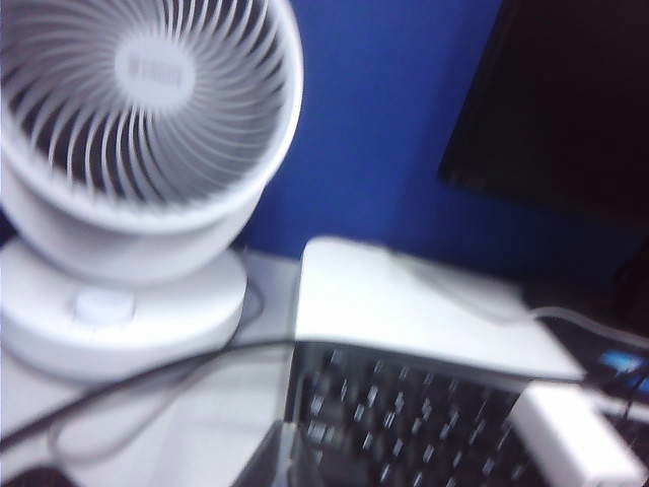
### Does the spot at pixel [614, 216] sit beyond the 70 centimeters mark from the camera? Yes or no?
No.

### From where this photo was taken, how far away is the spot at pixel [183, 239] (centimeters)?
Approx. 40.5 centimeters.

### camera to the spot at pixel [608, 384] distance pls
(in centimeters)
Approx. 42.0 centimeters.

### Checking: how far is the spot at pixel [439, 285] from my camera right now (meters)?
Approx. 0.532 meters.

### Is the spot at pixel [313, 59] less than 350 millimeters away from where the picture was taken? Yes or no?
No.

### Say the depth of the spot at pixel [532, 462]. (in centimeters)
Approx. 29.1 centimeters.

